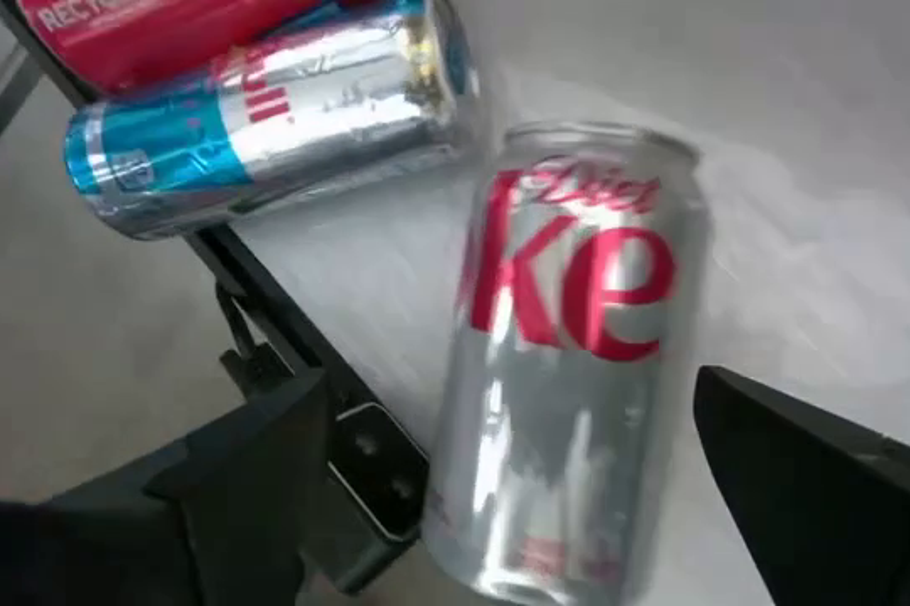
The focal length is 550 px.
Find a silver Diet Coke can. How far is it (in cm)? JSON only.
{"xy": [580, 352], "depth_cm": 12.7}
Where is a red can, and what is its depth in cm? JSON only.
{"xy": [167, 34], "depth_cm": 17.2}
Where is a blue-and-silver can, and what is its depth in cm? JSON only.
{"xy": [268, 110], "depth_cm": 16.3}
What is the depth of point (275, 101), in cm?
16.2
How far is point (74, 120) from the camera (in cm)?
18.4
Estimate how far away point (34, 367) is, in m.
0.266
